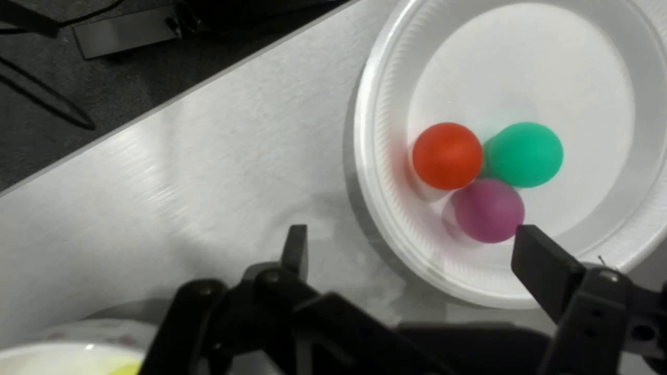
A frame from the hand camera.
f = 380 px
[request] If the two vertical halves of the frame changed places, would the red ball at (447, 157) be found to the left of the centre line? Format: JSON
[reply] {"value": "yes"}
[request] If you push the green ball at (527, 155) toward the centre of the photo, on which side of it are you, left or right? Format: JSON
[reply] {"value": "right"}
